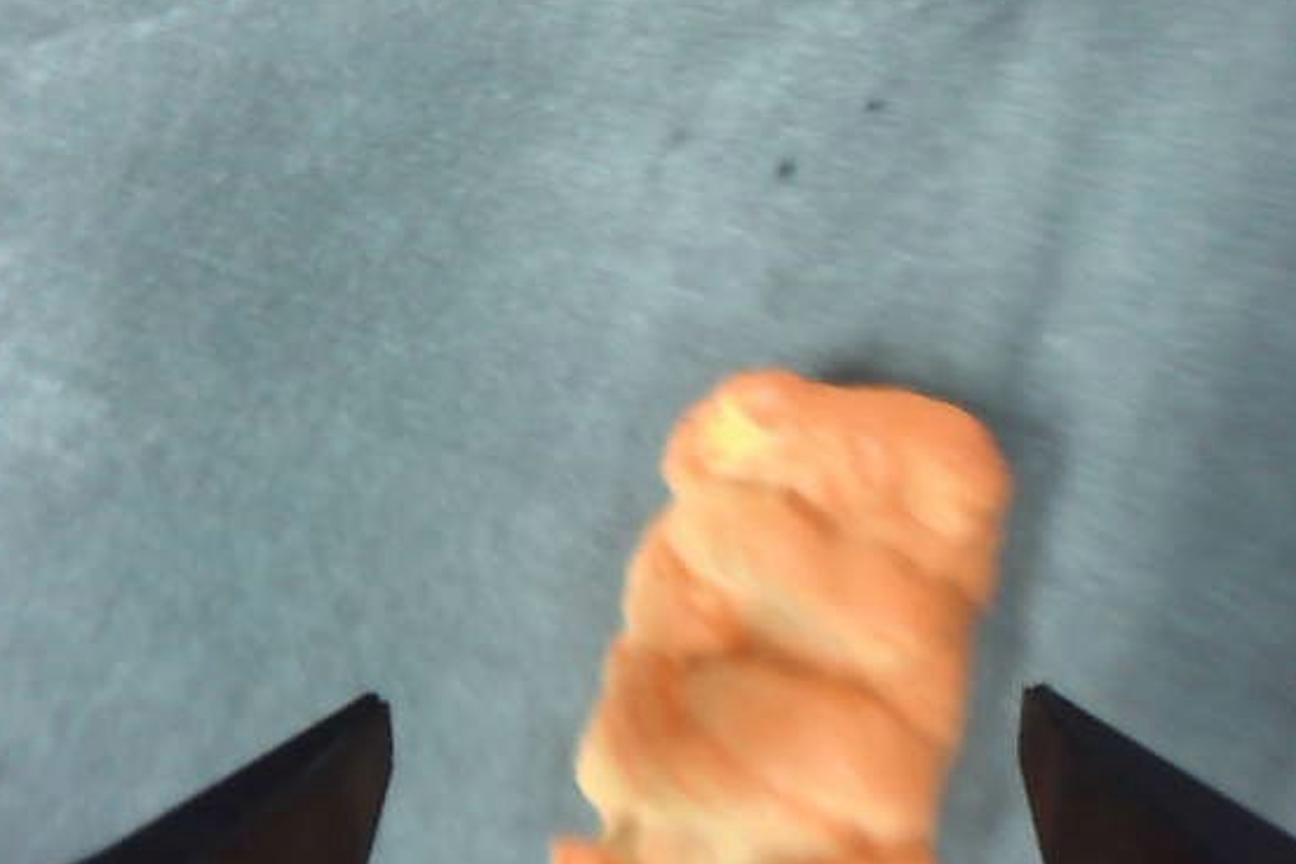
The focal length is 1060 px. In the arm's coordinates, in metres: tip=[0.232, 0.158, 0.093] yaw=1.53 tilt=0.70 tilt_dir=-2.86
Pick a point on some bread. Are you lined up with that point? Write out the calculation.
Bread: pixel (780, 721)
Spot straight below the gripper: (761, 735)
Offset right in the picture ≈ 0.003 m
Offset up in the picture ≈ 0.002 m
Picture right, in the arm's axes = (cos(yaw), sin(yaw)) = (cos(1.53), sin(1.53)) = (0.041, 0.999)
Picture up, in the arm's axes = (-sin(yaw), cos(yaw)) = (-0.999, 0.041)
Move = offset right × picture right + offset up × picture up = 0.003 × (0.041, 0.999) + 0.002 × (-0.999, 0.041) = (-0.002, 0.003) m
Goal = tip + move = (0.232, 0.158) + (-0.002, 0.003) = (0.230, 0.161) m
Length of the move = √((-0.002)² + 0.003²) = 0.004 m
Lined up (within 0.02 m)? 0.004 < 0.02, so yes
